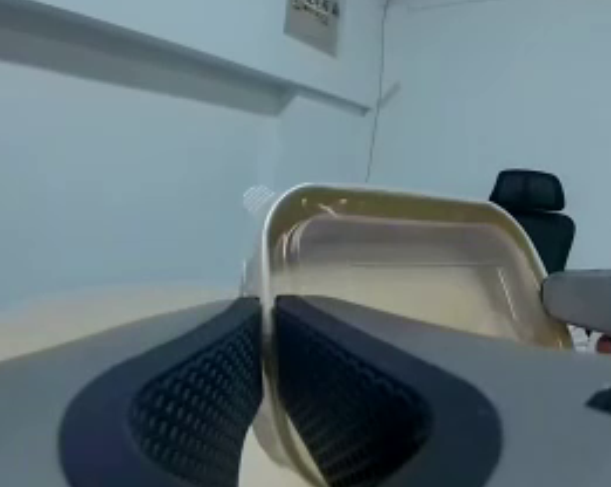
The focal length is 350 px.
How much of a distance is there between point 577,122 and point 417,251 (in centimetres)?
179.9

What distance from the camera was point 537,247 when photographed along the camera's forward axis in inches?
60.39

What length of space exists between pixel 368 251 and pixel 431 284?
0.04 meters

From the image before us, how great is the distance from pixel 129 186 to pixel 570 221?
184.4cm

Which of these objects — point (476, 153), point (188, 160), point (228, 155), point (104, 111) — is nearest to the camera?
point (104, 111)

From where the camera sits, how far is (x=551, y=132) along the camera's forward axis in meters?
1.48

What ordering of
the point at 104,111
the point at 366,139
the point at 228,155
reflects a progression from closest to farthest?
the point at 104,111
the point at 228,155
the point at 366,139

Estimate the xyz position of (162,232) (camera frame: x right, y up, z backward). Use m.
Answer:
(-0.526, 0.022, -1.269)

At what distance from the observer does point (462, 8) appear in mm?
1574

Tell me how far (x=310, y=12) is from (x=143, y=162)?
101.2 centimetres

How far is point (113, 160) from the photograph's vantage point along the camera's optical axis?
103.3cm

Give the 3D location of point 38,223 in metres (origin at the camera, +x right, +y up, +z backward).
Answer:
(-0.798, 0.013, -0.911)

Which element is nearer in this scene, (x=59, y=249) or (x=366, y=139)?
(x=59, y=249)

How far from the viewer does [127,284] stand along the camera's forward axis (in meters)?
1.21

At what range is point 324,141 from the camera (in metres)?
1.72

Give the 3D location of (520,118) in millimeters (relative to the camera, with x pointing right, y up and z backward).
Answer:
(1071, 543, -1546)

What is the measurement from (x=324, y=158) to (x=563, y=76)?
4.086 feet

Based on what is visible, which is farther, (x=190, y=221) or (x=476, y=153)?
(x=476, y=153)

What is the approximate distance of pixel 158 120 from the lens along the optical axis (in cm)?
111.2

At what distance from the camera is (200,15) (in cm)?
95.5

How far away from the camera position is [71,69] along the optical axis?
82.7 centimetres

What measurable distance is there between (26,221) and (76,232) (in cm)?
16.4
